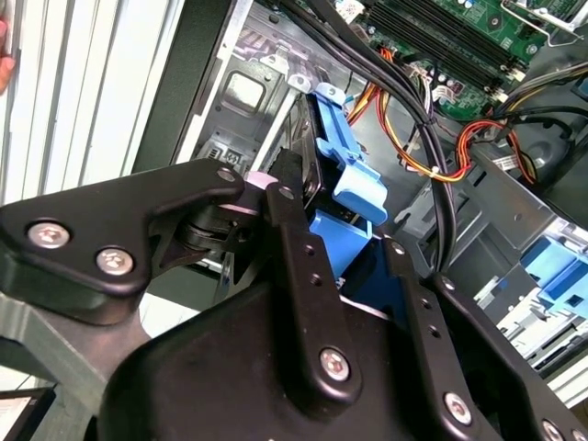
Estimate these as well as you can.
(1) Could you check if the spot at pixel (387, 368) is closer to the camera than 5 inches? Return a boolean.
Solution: true
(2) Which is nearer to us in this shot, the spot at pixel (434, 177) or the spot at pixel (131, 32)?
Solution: the spot at pixel (434, 177)
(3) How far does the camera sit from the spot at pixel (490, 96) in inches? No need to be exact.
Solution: ~13 inches
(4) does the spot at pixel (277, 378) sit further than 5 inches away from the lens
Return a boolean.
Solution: false
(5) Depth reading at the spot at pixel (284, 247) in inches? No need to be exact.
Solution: ~3 inches
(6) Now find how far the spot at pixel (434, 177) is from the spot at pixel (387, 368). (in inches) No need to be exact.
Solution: ~9 inches
